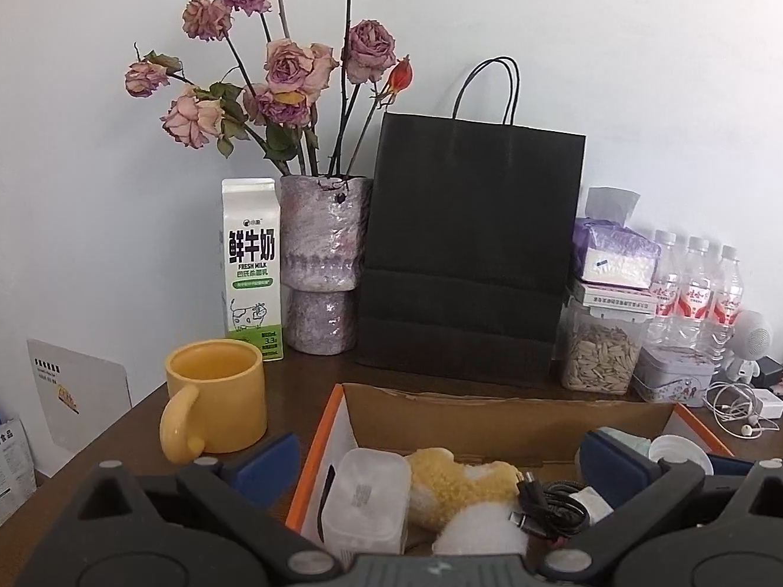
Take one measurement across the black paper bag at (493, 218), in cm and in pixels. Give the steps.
Actual size ~ 24.4 cm
Opposite edges: (371, 202), (571, 229)
Size in pixels = sqrt((571 - 371)**2 + (229 - 202)**2) = 202 px
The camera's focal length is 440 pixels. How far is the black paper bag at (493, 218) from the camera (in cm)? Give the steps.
Depth = focal length * actual size / size in pixels = 440 * 24.4 / 202 = 53.1 cm
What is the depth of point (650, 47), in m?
0.513
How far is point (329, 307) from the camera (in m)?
0.570
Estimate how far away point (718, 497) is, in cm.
7.8
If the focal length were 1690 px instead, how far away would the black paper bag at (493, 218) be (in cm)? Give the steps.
Depth = focal length * actual size / size in pixels = 1690 * 24.4 / 202 = 204.1 cm
